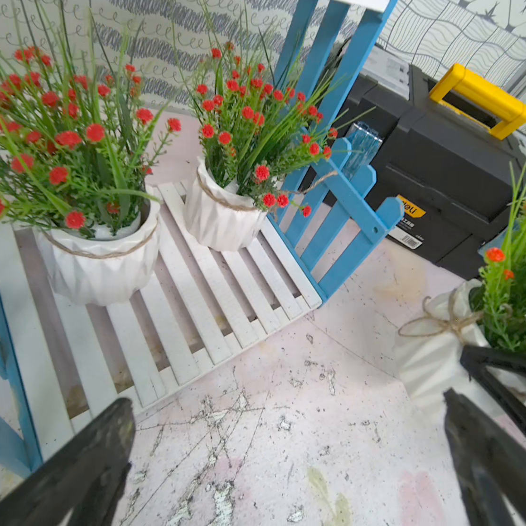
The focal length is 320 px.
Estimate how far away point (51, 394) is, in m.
0.23
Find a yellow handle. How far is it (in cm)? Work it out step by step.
Location: (461, 81)
Opposite edges: (441, 79), (520, 126)
Span in the image = sqrt((520 - 441)^2 + (126 - 79)^2) = 92 px
Actual span ≈ 12.4 cm
Distance from the camera = focal length * actual span / span in the image = 320 * 12.4 / 92 = 43.1 cm
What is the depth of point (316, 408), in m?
0.32
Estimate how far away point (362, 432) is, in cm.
32.3
